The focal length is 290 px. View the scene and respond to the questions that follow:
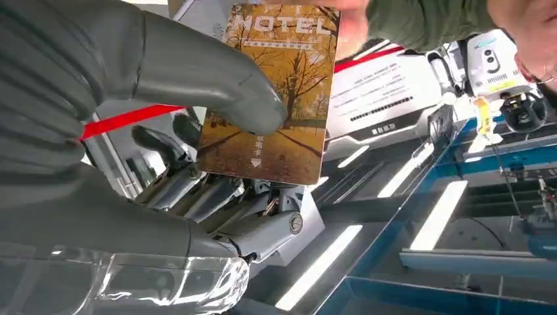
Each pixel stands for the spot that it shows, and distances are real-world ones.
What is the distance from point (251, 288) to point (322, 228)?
139.8 cm

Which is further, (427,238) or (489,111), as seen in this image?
(427,238)

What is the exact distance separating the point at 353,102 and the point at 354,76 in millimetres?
763

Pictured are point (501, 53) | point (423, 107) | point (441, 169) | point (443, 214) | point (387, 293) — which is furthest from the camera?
point (423, 107)

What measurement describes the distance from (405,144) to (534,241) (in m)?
6.446

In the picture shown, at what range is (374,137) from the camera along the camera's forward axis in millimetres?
8310

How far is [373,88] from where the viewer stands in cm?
772.7

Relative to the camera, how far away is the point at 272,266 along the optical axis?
13.157 ft

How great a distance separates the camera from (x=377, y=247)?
2872 millimetres

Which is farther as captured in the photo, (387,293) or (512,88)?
(387,293)

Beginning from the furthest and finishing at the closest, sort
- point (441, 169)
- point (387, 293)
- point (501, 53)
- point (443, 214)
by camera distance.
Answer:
point (441, 169) > point (443, 214) > point (387, 293) > point (501, 53)

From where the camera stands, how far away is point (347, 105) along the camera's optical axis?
8.443m

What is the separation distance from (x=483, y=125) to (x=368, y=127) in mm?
6865

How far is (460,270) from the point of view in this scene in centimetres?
222.5

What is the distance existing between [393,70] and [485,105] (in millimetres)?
6128

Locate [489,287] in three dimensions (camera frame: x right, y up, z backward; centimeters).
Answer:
(164.2, -99.3, -219.1)

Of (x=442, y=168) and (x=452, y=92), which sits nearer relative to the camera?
(x=452, y=92)

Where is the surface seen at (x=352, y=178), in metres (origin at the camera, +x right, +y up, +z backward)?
(1.800, -0.448, -6.976)

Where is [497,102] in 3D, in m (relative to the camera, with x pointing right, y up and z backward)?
(1.284, 0.337, -1.652)

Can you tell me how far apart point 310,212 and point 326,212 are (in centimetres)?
78.8

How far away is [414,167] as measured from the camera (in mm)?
4724

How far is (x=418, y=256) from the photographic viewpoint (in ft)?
7.982

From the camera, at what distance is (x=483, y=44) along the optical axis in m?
1.512
